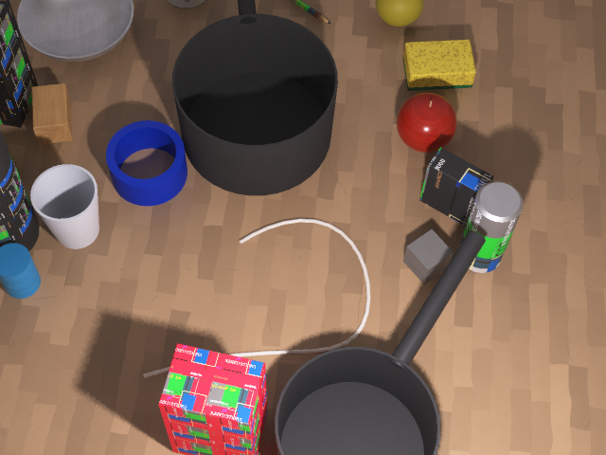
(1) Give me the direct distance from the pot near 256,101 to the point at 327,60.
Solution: about 13cm
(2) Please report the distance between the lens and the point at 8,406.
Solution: about 115cm
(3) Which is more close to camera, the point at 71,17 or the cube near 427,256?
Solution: the cube near 427,256
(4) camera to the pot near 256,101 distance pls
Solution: about 136cm
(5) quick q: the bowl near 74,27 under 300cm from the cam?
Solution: yes
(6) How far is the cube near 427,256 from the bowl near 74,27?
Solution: about 59cm
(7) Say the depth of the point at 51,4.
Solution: about 142cm
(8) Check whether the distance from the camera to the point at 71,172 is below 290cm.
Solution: yes
